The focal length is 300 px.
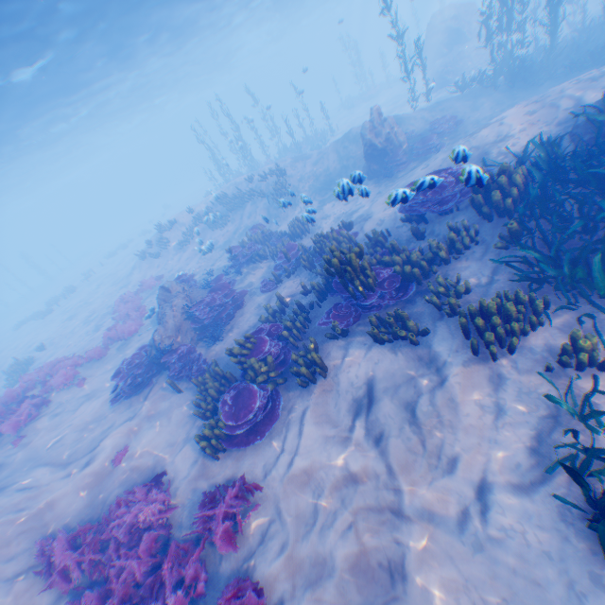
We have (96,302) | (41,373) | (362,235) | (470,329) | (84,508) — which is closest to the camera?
(470,329)

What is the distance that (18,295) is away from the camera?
188ft

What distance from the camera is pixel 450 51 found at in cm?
2384

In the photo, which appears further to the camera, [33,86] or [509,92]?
[33,86]

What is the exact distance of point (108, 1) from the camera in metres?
15.3

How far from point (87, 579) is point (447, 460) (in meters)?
7.42

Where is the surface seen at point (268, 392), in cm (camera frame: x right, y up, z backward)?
(-83, -224, -752)

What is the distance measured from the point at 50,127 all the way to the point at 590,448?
4038 cm

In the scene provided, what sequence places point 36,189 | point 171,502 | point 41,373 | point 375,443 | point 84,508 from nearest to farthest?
point 375,443
point 171,502
point 84,508
point 41,373
point 36,189

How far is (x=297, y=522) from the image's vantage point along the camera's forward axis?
5.29 meters

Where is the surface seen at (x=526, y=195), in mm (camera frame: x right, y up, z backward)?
(4989, 2394, -6750)

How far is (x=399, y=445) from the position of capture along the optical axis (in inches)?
214

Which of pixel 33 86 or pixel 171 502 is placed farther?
pixel 33 86

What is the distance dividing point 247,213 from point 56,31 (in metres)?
12.6

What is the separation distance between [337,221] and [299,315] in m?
6.57

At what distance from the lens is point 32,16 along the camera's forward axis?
13.2 meters

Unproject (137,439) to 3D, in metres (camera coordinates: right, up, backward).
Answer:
(-4.70, -3.89, -8.62)

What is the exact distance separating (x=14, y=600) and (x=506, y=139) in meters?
15.7

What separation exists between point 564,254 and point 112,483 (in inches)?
440

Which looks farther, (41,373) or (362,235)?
(41,373)

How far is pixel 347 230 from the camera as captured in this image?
11586 millimetres

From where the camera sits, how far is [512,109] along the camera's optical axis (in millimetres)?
10594

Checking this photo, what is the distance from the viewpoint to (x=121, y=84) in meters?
28.2
